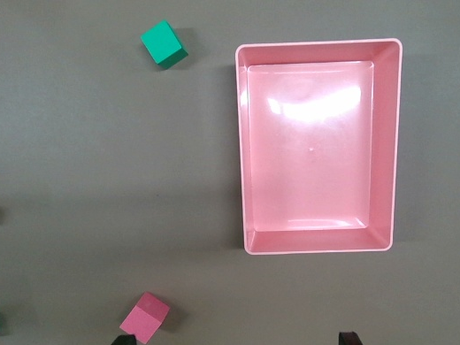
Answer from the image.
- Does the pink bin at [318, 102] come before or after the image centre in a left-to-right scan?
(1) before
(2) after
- 2
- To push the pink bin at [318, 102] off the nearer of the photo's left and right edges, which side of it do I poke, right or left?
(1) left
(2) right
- 1
